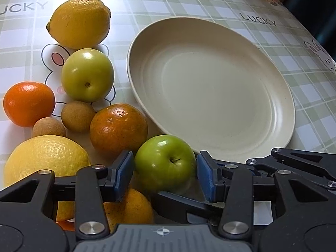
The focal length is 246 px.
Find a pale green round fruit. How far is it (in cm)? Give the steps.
Position in the image: (88, 75)
Edges: (83, 101), (92, 48)
Size in the image = √((92 - 83)² + (101 - 48)²) = 54 px
Actual size ≈ 4.4 cm
Distance = focal length × actual size / size in the image = 246 × 4.4 / 54 = 20.0 cm
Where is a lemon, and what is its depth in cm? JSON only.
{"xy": [80, 21], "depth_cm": 20.9}
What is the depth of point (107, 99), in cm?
22.0
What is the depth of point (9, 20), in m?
0.242
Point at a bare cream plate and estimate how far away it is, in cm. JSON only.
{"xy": [211, 86], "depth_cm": 26.4}
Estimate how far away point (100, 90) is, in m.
0.191
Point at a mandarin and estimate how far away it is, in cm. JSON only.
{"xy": [28, 103], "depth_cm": 16.0}
